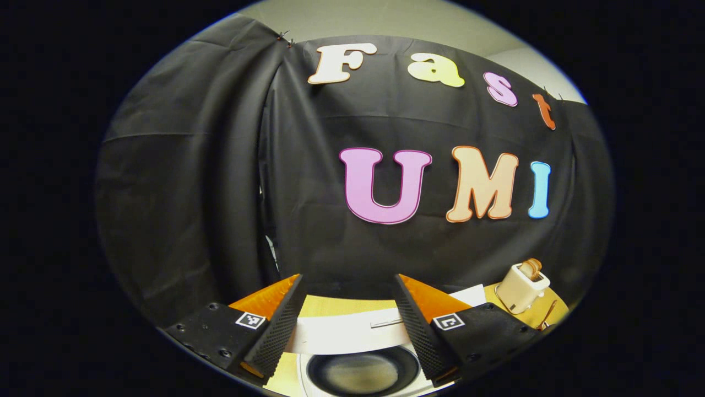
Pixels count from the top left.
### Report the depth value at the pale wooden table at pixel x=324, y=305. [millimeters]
around 505 mm

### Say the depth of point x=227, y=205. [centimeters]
around 42.9 cm

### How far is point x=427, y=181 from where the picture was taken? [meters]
around 0.523 m

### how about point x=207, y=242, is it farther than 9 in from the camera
yes

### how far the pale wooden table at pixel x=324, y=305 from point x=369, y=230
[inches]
around 13.4 in

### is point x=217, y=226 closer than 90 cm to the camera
yes

